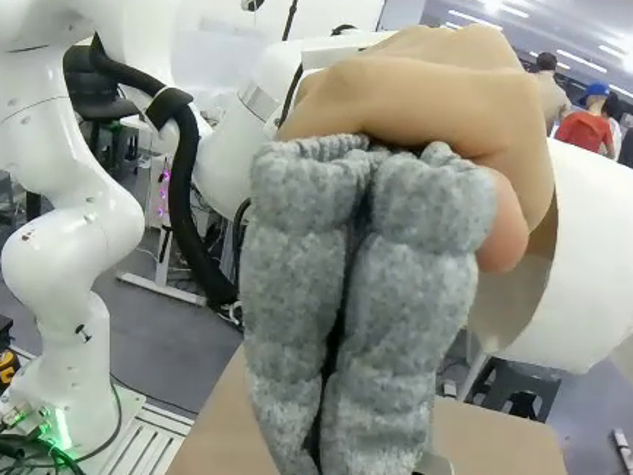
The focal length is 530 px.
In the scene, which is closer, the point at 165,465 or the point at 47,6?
the point at 47,6

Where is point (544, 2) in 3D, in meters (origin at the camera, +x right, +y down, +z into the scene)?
(2.438, -2.665, 5.087)

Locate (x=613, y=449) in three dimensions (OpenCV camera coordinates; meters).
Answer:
(1.430, 1.023, 2.139)

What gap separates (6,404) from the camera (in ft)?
2.455

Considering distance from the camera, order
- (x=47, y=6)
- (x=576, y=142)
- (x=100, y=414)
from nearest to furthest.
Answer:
1. (x=47, y=6)
2. (x=100, y=414)
3. (x=576, y=142)

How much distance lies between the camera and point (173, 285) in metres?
2.613

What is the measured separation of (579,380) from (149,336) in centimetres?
234.5

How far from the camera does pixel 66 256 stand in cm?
61.1

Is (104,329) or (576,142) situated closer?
(104,329)

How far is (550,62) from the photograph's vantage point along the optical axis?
3.715 meters

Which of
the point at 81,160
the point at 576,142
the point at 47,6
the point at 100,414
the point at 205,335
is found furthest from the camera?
the point at 576,142

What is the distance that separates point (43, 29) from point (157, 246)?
2.504 meters

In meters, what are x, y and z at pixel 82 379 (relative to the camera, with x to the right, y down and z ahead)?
(-0.353, 0.203, 0.717)

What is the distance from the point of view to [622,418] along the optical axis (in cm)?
240.3

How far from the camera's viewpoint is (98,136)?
298.7 centimetres

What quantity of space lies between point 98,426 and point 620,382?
10.031ft

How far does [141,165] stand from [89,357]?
11.143ft

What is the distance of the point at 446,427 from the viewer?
812 millimetres

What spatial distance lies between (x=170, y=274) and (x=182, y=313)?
0.260 metres

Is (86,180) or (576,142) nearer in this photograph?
(86,180)

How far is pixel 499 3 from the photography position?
6.051 meters

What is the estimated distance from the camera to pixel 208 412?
28.49 inches

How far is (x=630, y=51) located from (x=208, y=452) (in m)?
6.686
